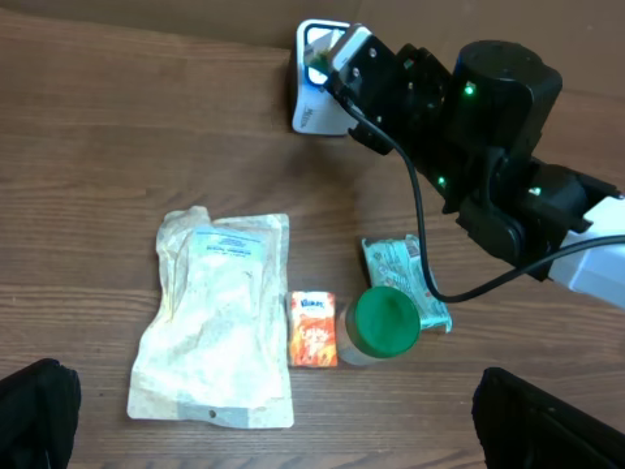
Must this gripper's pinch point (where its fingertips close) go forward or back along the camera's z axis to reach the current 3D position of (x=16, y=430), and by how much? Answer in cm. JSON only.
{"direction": "back", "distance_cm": 2.2}

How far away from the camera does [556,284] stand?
1.929 ft

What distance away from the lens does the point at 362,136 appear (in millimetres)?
431

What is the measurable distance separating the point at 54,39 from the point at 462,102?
0.516 meters

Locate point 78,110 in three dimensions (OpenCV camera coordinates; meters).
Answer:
(-0.287, -0.153, 0.492)

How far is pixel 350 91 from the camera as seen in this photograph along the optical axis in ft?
1.237

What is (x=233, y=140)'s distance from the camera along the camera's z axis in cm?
53.7

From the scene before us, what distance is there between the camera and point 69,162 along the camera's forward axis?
463 mm

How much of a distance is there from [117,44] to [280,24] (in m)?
0.225

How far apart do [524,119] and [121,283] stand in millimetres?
390

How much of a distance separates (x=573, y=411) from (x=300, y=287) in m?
0.414

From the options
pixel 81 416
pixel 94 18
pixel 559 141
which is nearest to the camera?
pixel 81 416

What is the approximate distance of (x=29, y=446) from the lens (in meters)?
0.078

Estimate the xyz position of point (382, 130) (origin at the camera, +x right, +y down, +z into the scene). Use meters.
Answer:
(0.064, -0.097, 0.405)

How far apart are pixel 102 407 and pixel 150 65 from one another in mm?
425

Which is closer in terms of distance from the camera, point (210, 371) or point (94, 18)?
point (210, 371)

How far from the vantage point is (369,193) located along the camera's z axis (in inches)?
22.14

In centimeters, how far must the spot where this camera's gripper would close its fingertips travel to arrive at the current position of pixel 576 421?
5.7

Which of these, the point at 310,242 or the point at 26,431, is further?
the point at 310,242

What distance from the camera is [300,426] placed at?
42.4 cm

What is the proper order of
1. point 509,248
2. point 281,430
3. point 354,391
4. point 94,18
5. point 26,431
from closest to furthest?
point 26,431
point 509,248
point 281,430
point 354,391
point 94,18

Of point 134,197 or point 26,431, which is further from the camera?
point 134,197

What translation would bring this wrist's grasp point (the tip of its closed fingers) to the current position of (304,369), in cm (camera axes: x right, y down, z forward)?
(0.0, 10.9, 35.3)

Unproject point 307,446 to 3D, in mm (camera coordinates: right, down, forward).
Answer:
(-5, 210, 419)

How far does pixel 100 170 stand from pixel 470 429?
0.506 metres

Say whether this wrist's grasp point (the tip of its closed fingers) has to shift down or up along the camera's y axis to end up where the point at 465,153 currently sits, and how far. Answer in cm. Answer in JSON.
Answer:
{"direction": "up", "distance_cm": 9.9}

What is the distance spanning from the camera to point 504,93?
304mm
